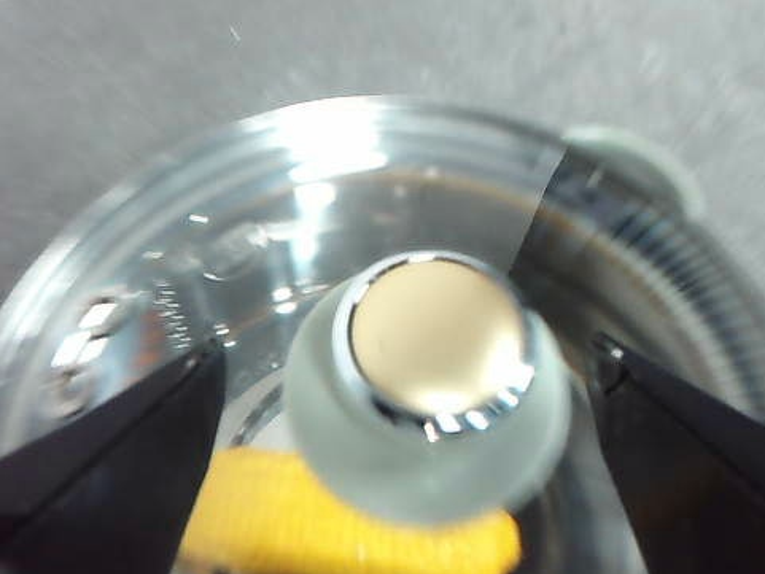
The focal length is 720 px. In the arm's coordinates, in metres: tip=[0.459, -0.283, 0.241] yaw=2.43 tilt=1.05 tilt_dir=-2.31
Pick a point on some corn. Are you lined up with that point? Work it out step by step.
Corn: pixel (264, 522)
Going straight down, the gripper lands at: (400, 426)
Gap right in the picture ~ -0.042 m
Gap up in the picture ~ 0.010 m (measured in the arm's xy plane; from this camera angle, the point appears below the landing spot)
Picture right, in the arm's axes = (cos(yaw), sin(yaw)) = (cos(2.43), sin(2.43)) = (-0.757, 0.653)
Picture up, in the arm's axes = (-sin(yaw), cos(yaw)) = (-0.653, -0.757)
Move = gap right * picture right + gap up * picture up = -0.042 * (-0.757, 0.653) + 0.010 * (-0.653, -0.757) = (0.025, -0.035) m
Target = tip + move = (0.459, -0.283) + (0.025, -0.035) = (0.484, -0.318) m
Length of the move = sqrt(0.025**2 + (-0.035)**2) = 0.043 m
Lined up (within 0.02 m)? 0.043 >= 0.02, so no
